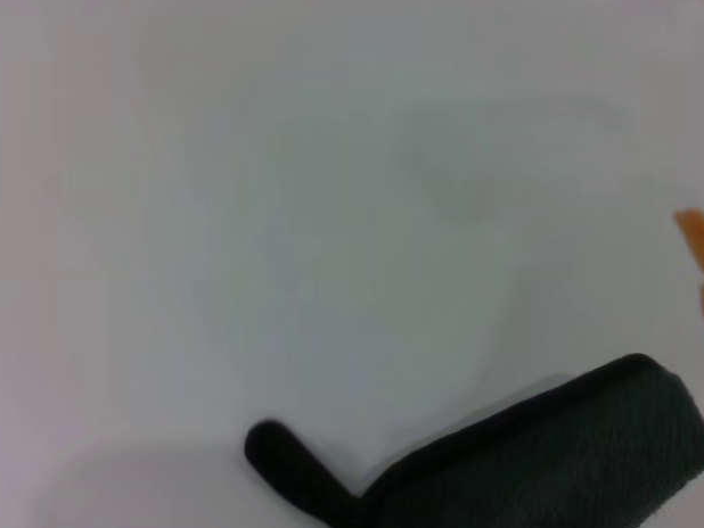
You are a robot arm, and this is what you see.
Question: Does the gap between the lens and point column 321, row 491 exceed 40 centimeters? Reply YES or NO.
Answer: NO.

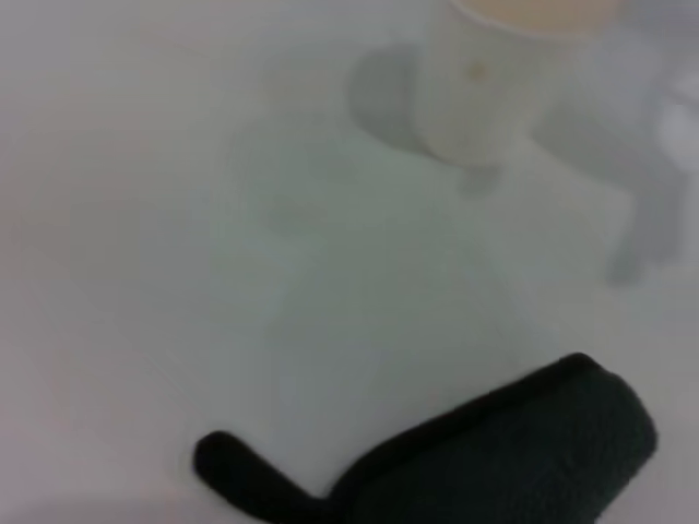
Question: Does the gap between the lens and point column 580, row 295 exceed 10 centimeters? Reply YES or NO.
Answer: YES.

